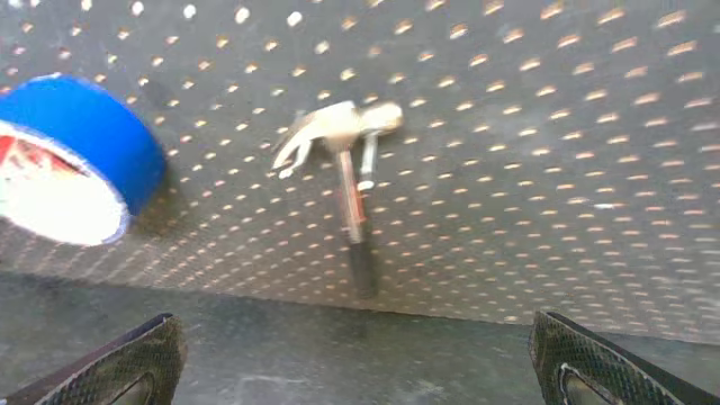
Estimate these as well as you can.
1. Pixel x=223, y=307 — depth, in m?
0.382
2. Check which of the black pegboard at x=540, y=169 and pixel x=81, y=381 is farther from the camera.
black pegboard at x=540, y=169
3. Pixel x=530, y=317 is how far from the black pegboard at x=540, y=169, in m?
0.199
